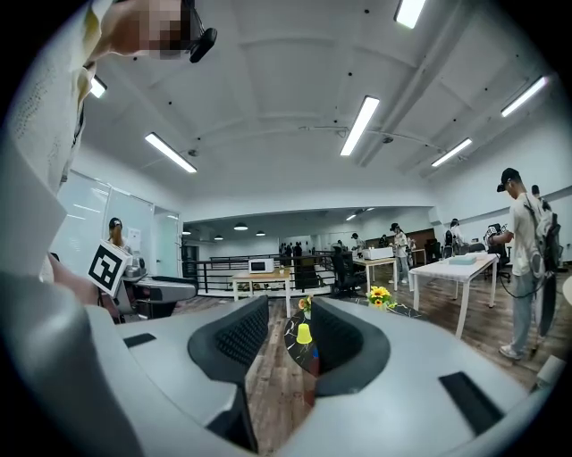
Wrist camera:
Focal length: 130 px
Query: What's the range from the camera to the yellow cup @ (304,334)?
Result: 57.6 cm
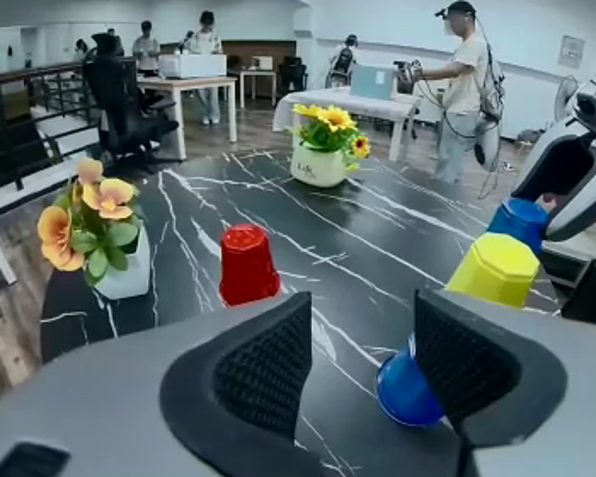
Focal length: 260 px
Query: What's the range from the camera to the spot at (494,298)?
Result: 13.6 cm
